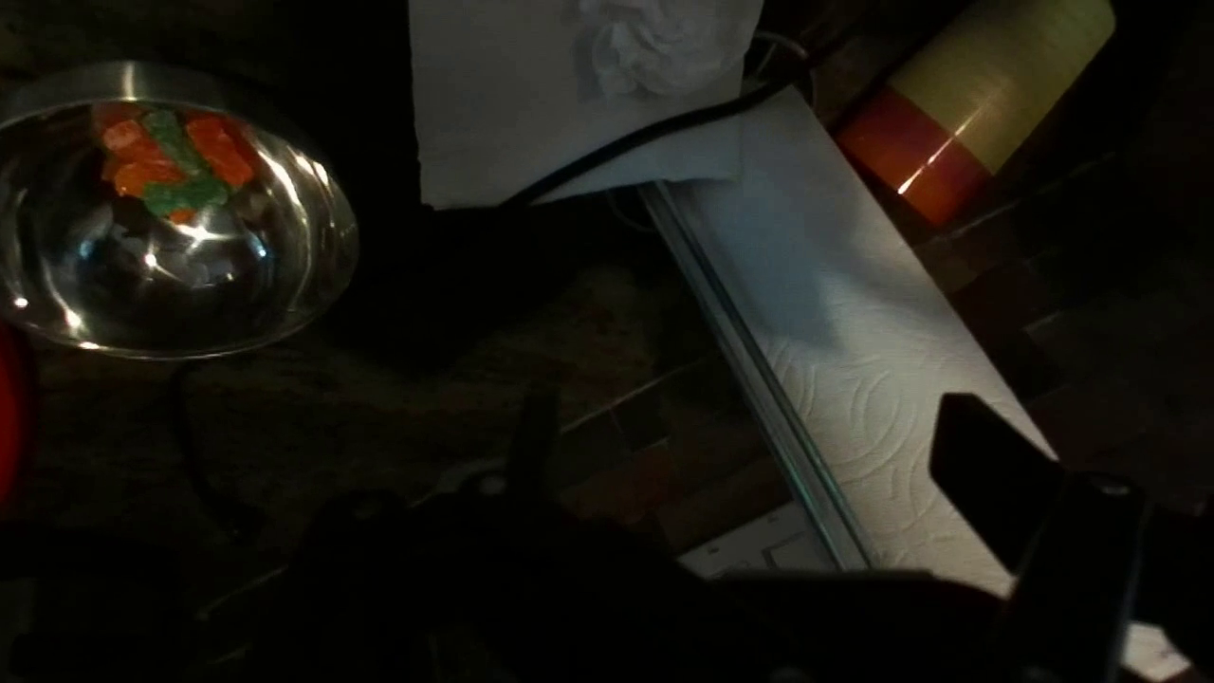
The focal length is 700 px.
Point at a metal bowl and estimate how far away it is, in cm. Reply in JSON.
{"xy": [191, 248], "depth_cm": 26.2}
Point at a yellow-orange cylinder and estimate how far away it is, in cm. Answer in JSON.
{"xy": [977, 115], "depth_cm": 33.4}
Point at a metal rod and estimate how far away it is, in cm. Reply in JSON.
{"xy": [760, 370], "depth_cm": 25.7}
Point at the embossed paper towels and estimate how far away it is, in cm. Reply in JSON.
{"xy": [855, 351], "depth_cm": 25.0}
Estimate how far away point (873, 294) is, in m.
0.263
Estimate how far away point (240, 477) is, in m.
0.463
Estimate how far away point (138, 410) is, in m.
0.377
